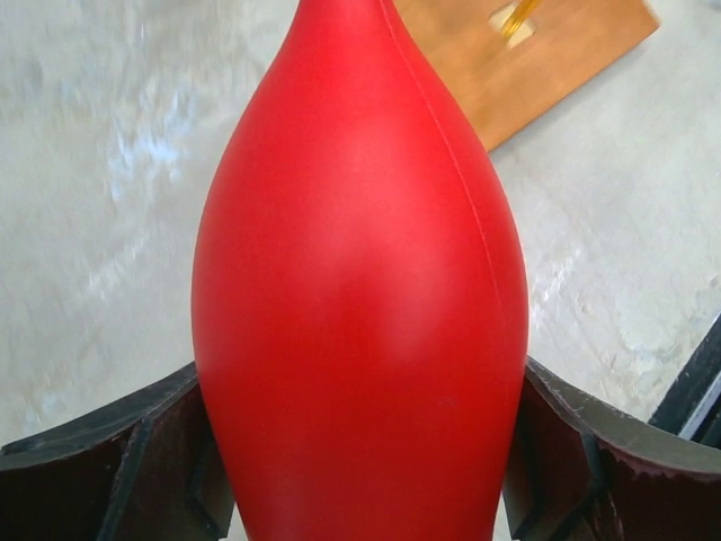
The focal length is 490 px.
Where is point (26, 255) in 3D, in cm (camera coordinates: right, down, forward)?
(-17.9, -0.8, 27.3)

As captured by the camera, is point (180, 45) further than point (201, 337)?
Yes

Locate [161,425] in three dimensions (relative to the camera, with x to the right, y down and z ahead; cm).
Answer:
(-3.2, 2.5, 8.0)

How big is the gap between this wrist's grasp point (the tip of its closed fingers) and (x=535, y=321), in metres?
0.200

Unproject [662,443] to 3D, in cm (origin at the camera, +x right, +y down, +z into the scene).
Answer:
(4.4, 2.5, 6.6)

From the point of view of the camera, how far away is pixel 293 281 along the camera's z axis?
0.237ft

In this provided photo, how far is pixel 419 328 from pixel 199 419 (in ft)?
0.167

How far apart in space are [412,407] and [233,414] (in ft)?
0.097

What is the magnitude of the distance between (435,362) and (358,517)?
0.029 metres

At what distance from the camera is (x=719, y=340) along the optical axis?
0.335 metres

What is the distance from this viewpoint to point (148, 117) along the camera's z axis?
29.2 centimetres

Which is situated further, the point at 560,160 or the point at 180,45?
the point at 560,160

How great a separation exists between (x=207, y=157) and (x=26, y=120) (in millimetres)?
97

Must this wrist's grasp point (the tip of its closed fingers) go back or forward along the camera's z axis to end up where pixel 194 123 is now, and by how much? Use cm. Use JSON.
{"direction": "forward", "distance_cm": 14.8}

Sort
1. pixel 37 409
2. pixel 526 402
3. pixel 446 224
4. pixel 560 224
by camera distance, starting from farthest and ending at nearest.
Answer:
pixel 560 224, pixel 37 409, pixel 526 402, pixel 446 224

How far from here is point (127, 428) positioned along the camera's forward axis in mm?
78

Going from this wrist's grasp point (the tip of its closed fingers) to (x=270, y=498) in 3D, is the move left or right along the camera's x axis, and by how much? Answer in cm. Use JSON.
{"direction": "left", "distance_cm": 2.0}

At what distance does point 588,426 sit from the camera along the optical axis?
0.072m

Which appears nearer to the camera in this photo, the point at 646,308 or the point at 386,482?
the point at 386,482

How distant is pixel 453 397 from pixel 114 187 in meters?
0.267

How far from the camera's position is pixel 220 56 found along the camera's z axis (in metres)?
0.303

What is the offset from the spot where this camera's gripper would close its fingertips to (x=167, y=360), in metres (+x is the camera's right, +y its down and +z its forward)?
(-0.111, 0.024, 0.128)

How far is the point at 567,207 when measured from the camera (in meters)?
0.328

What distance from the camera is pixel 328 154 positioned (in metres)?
0.072

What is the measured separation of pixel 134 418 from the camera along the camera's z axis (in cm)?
8.2

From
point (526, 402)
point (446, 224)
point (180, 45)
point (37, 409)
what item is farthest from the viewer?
point (180, 45)

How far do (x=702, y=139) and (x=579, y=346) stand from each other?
198 millimetres
